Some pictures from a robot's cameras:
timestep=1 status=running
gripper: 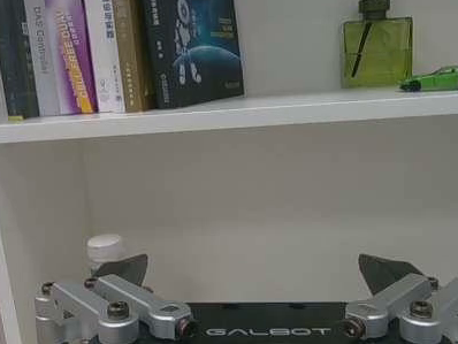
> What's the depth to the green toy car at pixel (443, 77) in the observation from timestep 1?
approximately 0.398 metres
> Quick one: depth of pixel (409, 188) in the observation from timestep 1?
approximately 0.680 metres
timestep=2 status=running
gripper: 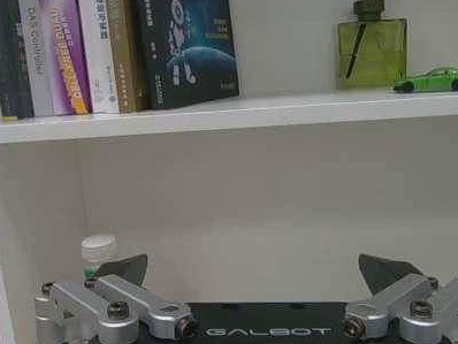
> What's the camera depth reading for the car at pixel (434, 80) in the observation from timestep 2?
approximately 0.467 metres
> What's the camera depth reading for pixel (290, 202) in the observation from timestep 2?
approximately 0.699 metres
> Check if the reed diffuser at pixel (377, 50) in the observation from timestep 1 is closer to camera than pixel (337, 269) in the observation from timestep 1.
yep
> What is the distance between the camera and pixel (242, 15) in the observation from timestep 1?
approximately 0.637 metres
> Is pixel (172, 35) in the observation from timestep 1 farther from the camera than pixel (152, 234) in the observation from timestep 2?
nope
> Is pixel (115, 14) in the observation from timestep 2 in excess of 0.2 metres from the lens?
yep
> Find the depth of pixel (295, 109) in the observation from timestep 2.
approximately 0.430 metres
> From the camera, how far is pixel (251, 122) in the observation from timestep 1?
approximately 0.435 metres
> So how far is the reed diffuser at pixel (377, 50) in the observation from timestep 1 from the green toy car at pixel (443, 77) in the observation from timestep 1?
approximately 0.219 metres
